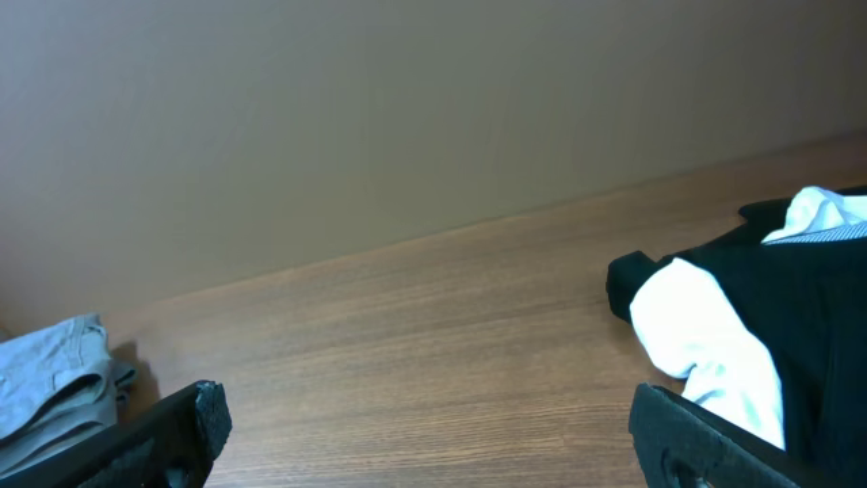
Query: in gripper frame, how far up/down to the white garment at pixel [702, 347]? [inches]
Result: down by 4.3 in
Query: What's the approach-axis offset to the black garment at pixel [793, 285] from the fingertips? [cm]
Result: 20.8 cm
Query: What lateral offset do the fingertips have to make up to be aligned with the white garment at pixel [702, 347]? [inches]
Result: right by 6.9 in
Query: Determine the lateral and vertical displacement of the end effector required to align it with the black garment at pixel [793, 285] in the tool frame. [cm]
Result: right by 26.6 cm / down by 9.1 cm
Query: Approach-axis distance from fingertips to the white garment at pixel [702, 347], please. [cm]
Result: 15.9 cm
